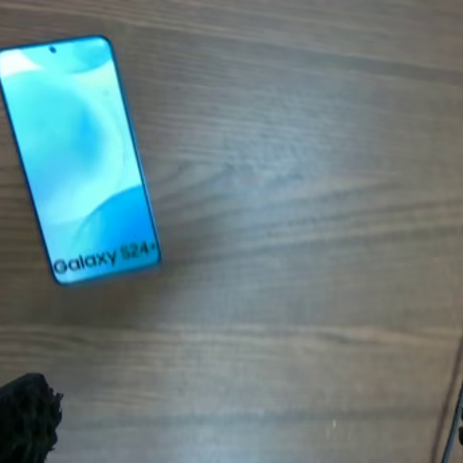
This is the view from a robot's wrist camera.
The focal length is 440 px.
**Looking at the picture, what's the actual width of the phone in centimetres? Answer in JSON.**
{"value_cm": 7.4}

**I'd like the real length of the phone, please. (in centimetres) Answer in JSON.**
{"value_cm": 15.6}

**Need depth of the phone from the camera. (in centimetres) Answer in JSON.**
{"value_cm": 29.1}

